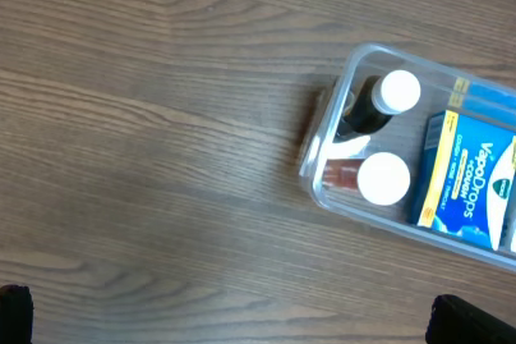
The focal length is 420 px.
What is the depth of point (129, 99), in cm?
40.0
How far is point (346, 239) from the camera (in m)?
0.411
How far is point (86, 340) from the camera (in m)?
0.392
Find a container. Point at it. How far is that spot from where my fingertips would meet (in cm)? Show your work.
Where the fingertips would meet: pixel (224, 309), depth ≈ 9.5 cm
Container: pixel (455, 91), depth ≈ 36.1 cm
Forward = object depth - fingertip depth = 36.1 - 9.5 = 26.6 cm
Right of the fingertips ≈ 19.9 cm
Down from the fingertips ≈ -9.5 cm
Distance = √(forward² + right² + down²) = √(26.6² + 19.9² + (-9.5)²) = 34.6 cm
